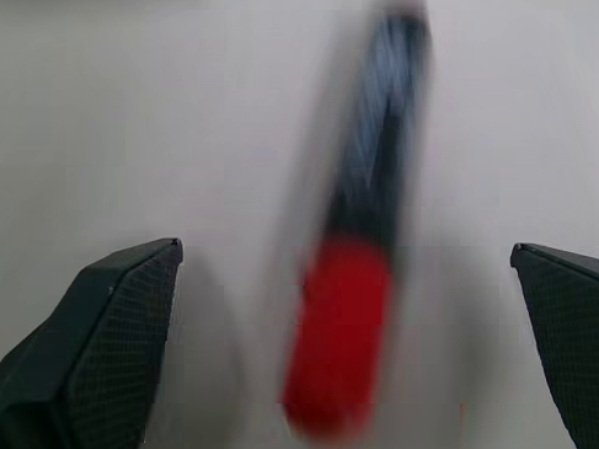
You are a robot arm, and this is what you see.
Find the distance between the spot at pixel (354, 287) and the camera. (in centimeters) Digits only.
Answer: 9.5
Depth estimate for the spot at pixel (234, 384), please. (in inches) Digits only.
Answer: 3.6
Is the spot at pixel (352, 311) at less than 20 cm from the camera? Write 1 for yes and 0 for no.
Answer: 1
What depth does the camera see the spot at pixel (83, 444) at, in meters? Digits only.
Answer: 0.060
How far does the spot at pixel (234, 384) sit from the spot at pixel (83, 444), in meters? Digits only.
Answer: 0.035
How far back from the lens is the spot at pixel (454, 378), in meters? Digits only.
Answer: 0.093
